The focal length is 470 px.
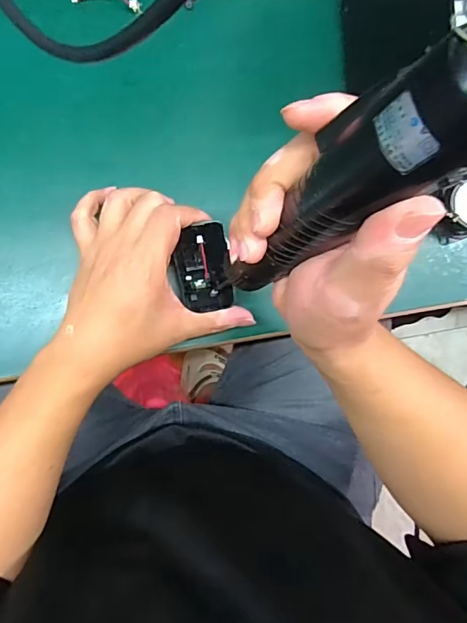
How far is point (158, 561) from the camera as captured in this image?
0.318 m

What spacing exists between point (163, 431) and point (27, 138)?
1.047ft

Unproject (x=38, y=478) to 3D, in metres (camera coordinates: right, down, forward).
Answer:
(-0.136, 0.115, 0.323)

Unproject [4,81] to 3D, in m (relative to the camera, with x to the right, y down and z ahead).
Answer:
(-0.187, -0.188, 0.361)

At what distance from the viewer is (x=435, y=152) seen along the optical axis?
14.6cm

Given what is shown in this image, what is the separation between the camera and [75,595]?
0.295m

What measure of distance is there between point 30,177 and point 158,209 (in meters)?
0.124

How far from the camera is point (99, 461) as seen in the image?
48.5 centimetres

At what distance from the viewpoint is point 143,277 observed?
0.324m

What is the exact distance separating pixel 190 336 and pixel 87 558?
0.555 feet

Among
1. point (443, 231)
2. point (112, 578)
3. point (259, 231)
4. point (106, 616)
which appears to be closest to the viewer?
point (259, 231)

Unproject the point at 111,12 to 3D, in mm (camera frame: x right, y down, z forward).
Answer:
(-102, -251, 374)

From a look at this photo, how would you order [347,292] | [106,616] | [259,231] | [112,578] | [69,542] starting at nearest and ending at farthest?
1. [347,292]
2. [259,231]
3. [106,616]
4. [112,578]
5. [69,542]

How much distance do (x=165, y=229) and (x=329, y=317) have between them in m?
0.156

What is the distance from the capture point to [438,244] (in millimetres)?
441

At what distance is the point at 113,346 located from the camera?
0.329 meters

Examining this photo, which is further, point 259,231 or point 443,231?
point 443,231

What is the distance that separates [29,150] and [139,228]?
0.423ft

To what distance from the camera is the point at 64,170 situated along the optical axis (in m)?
0.378

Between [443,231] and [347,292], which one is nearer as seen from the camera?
[347,292]

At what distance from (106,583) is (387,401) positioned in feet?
0.687

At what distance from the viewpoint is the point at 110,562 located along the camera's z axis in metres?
0.321

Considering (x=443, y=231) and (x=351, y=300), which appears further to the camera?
(x=443, y=231)
